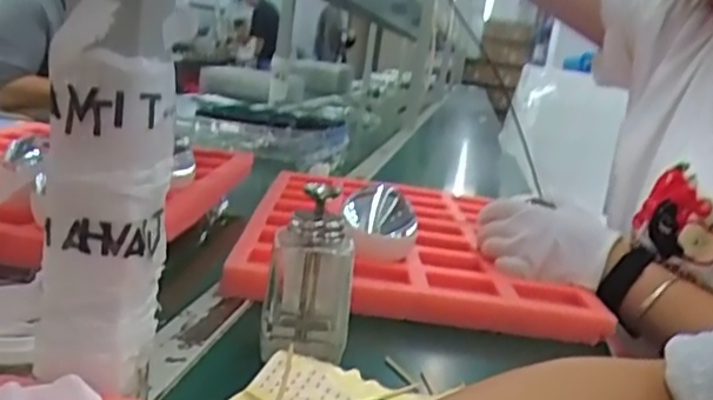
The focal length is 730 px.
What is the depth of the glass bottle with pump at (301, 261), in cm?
51.4
